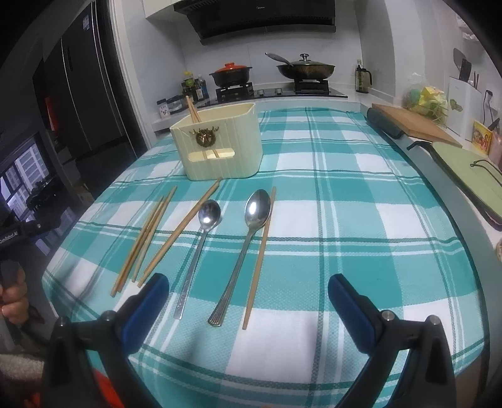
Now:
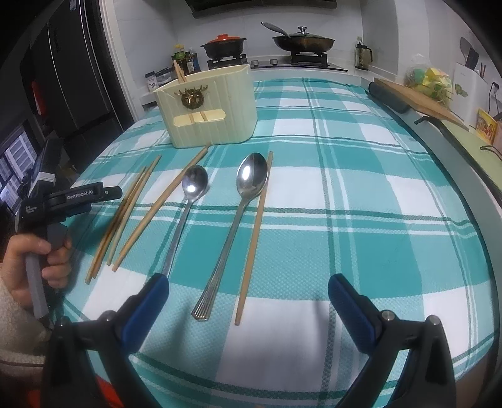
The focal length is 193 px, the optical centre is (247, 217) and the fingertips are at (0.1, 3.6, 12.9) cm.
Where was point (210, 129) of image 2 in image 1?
[221, 165]
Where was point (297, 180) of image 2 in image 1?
[296, 212]
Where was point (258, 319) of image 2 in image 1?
[261, 325]
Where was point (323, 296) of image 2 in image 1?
[313, 307]
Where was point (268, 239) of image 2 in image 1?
[270, 263]
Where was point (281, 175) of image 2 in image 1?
[282, 208]
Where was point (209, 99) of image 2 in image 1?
[220, 139]
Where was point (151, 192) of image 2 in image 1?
[170, 221]
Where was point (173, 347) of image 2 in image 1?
[192, 348]
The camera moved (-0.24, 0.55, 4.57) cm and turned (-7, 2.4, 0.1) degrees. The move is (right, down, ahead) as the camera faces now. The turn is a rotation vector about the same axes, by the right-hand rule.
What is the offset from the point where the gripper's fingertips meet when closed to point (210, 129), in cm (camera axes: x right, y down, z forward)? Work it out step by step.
In image 1: (221, 165)
Lens distortion: small
Corrected for the turn = (221, 165) rotated by (7, -2.4, -0.1) degrees = (211, 138)
Parallax in y = 138 - 129 = 9 px, too small to triangulate
Depth ≈ 30.0 cm
Right of the camera ≈ -6.2 cm
Down from the camera ≈ -14.9 cm
From the fingertips = (right, down, depth) - fingertips = (-6.2, -14.9, 30.0) - (0.1, 3.6, 12.9) = (-6.3, -18.5, 17.1) cm
Would the fingertips close on that exact spot? no
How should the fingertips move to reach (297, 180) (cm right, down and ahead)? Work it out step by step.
In image 1: (296, 212)
Lens distortion: small
Corrected for the turn = (296, 212) rotated by (7, -2.4, -0.1) degrees = (288, 188)
Parallax in x = 288 - 297 = -9 px, too small to triangulate
Depth ≈ 23.4 cm
Right of the camera ≈ 6.3 cm
Down from the camera ≈ -4.6 cm
From the fingertips = (right, down, depth) - fingertips = (6.3, -4.6, 23.4) - (0.1, 3.6, 12.9) = (6.2, -8.2, 10.5) cm
Would the fingertips close on that exact spot? no
